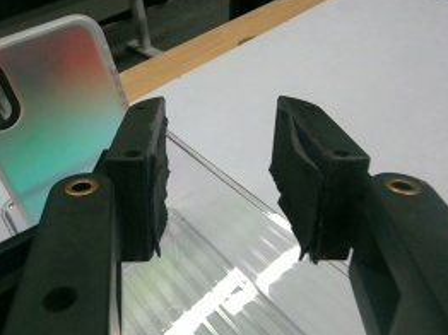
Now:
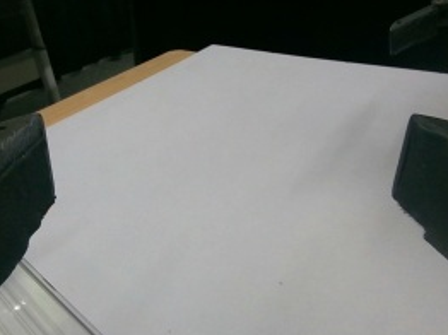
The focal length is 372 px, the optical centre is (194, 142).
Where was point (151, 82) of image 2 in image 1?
[300, 23]
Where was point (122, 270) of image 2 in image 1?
hidden
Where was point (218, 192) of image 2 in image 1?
[429, 163]
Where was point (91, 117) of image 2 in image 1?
[243, 58]
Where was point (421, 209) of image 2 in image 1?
on the gripper
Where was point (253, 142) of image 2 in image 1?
out of view
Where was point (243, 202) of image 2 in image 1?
out of view
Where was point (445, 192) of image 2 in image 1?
on the gripper
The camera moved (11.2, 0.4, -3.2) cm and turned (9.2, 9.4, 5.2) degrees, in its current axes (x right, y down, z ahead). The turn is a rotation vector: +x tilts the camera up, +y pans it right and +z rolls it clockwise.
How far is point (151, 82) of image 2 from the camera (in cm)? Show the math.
Same point in image 1: (300, 23)
Lens distortion: small
Corrected for the turn = (300, 23) rotated by (-9.2, -9.4, -5.2) degrees = (226, 83)
Parallax in x = 226 - 151 = 75 px
Pixels from centre = 226 - 194 = 32 px
Depth = (focal length × move right - pixels from centre × move ahead) / parallax = (372 × 11.2 - 32 × (-3.2)) / 75 = (4166.4 - (-102.4)) / 75 = 4268.8 / 75 = 56.9 cm
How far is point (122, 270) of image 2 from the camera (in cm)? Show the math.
Same point in image 1: hidden, so can't triangulate
Depth ≈ 26.3 cm
